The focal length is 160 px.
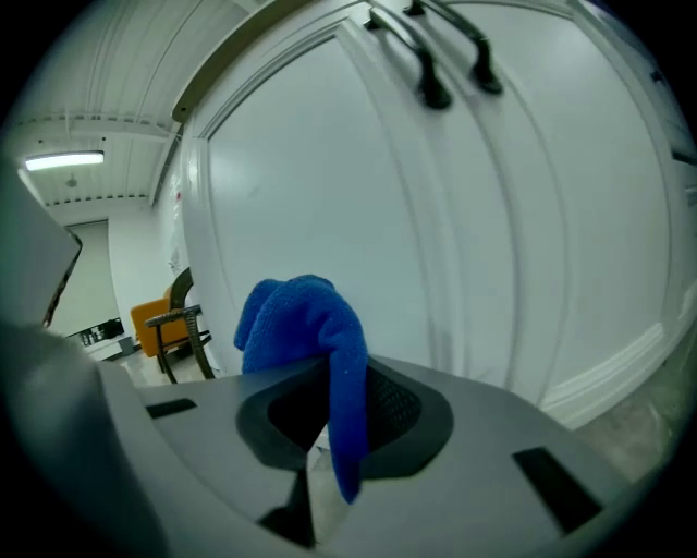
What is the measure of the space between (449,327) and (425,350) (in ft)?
0.07

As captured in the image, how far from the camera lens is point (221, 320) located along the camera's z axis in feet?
0.59

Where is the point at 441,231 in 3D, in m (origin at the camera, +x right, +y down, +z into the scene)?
(0.049, -0.023, 0.079)

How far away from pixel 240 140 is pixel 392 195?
6.55 inches

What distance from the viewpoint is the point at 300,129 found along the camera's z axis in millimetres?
97

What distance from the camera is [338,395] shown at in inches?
3.27

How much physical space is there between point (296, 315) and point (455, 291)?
92mm

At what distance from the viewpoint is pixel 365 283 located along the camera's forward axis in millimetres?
101

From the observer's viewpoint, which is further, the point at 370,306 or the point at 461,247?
the point at 370,306

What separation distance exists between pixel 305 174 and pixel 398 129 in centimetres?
6.7

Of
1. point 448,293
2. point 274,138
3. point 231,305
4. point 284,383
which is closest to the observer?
point 284,383

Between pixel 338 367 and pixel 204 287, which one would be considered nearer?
pixel 338 367

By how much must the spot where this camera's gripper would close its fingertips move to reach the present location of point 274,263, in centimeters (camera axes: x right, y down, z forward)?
(-5.3, -6.3, 2.0)

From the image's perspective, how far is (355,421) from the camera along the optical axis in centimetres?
8.1

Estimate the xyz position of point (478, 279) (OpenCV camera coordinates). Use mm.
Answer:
(70, 2, 75)

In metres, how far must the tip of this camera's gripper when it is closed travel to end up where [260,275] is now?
0.09

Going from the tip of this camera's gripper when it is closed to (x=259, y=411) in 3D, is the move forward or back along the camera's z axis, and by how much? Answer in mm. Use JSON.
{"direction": "back", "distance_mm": 64}

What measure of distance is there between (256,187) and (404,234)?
0.13 m

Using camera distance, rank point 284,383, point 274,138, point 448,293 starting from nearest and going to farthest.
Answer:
point 284,383, point 448,293, point 274,138

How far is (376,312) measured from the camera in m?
0.10

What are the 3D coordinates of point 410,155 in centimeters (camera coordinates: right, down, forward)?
(3.4, -6.6, 7.6)

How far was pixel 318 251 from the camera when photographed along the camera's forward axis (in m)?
0.11

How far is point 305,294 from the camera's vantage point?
96 mm

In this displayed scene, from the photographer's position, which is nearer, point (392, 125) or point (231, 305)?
point (392, 125)

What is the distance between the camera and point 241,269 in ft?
0.48

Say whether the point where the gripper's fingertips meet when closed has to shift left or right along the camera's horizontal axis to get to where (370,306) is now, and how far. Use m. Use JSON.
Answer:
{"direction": "right", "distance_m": 0.021}

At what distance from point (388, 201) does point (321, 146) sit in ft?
0.20
